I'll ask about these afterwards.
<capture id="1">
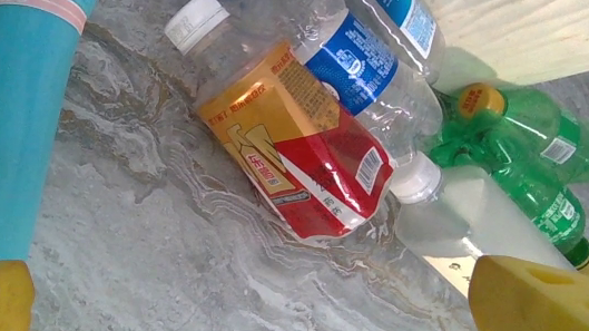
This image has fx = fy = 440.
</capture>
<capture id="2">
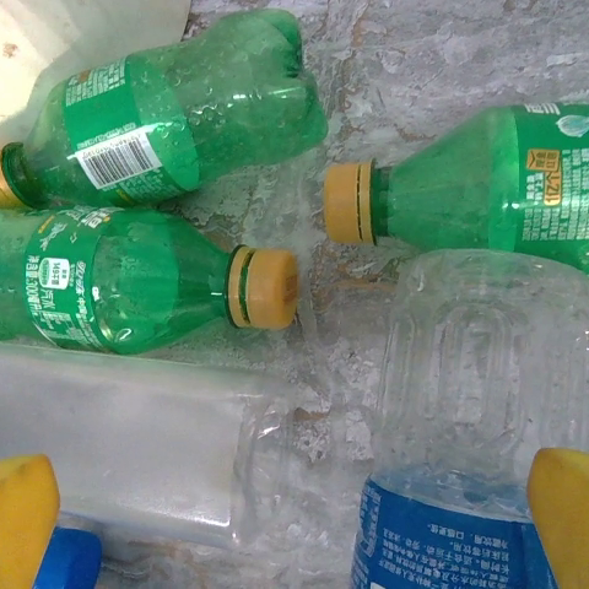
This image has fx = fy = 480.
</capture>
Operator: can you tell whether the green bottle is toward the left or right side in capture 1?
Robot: right
